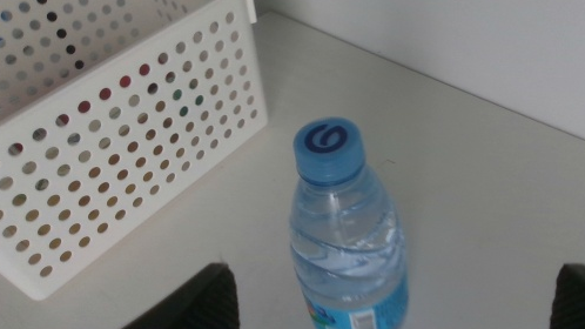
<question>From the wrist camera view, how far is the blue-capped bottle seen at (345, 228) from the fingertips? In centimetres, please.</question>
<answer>13.2 cm</answer>
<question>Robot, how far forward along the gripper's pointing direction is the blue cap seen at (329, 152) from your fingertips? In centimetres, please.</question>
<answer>11.7 cm</answer>
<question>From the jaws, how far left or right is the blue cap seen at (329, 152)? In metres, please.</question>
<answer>0.024 m to the left</answer>
